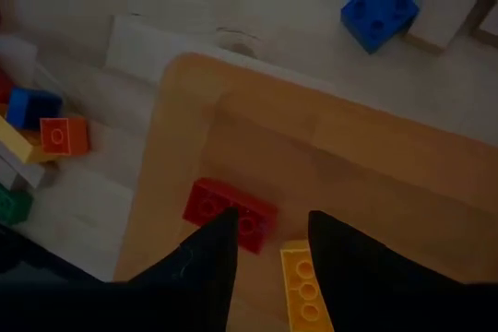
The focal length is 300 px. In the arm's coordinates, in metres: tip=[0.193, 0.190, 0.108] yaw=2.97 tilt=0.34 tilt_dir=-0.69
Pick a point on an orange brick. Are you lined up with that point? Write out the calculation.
Orange brick: pixel (64, 130)
Going straight down, the gripper lands at: (311, 163)
Offset right in the picture ≈ -0.206 m
Offset up in the picture ≈ 0.020 m
Picture right, in the arm's axes = (cos(yaw), sin(yaw)) = (cos(2.97), sin(2.97)) = (-0.985, 0.171)
Picture up, in the arm's axes = (-sin(yaw), cos(yaw)) = (-0.171, -0.985)
Move = offset right × picture right + offset up × picture up = -0.206 × (-0.985, 0.171) + 0.020 × (-0.171, -0.985) = (0.199, -0.055) m
New position = tip + move = (0.193, 0.190) + (0.199, -0.055) = (0.392, 0.135) m
Length of the move = √(0.199² + (-0.055)²) = 0.206 m
Lined up (within 0.02 m)? 0.206 ≥ 0.02, so no
